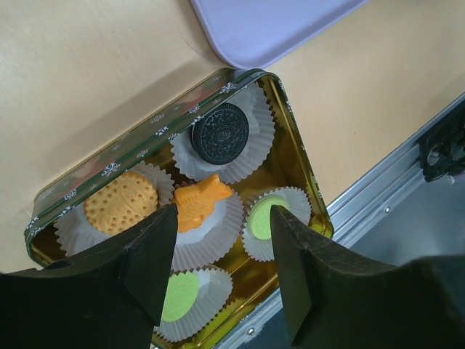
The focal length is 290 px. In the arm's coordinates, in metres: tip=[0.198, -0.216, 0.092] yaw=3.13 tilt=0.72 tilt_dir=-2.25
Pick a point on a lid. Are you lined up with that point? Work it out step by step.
Lid: pixel (272, 28)
Spot straight below the gripper: (188, 179)
Gap right in the image ≈ 0.080 m
Gap up in the image ≈ 0.099 m
Image right, in the arm's axes = (cos(yaw), sin(yaw)) = (cos(3.13), sin(3.13)) = (-1.000, 0.012)
Image up, in the arm's axes = (-sin(yaw), cos(yaw)) = (-0.012, -1.000)
Move = gap right × image right + gap up × image up = 0.080 × (-1.000, 0.012) + 0.099 × (-0.012, -1.000) = (-0.081, -0.098) m
New position = tip + move = (0.198, -0.216) + (-0.081, -0.098) = (0.117, -0.314) m
Length of the move = √((-0.081)² + (-0.098)²) = 0.127 m
Lined up (within 0.02 m)? 0.127 ≥ 0.02, so no
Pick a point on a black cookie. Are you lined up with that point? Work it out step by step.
Black cookie: pixel (220, 134)
Spot straight below the gripper: (188, 179)
Gap right in the image ≈ 0.029 m
Gap up in the image ≈ 0.026 m
Image right, in the arm's axes = (cos(yaw), sin(yaw)) = (cos(3.13), sin(3.13)) = (-1.000, 0.012)
Image up, in the arm's axes = (-sin(yaw), cos(yaw)) = (-0.012, -1.000)
Move = gap right × image right + gap up × image up = 0.029 × (-1.000, 0.012) + 0.026 × (-0.012, -1.000) = (-0.029, -0.026) m
New position = tip + move = (0.198, -0.216) + (-0.029, -0.026) = (0.169, -0.242) m
Length of the move = √((-0.029)² + (-0.026)²) = 0.039 m
Lined up (within 0.02 m)? 0.039 ≥ 0.02, so no
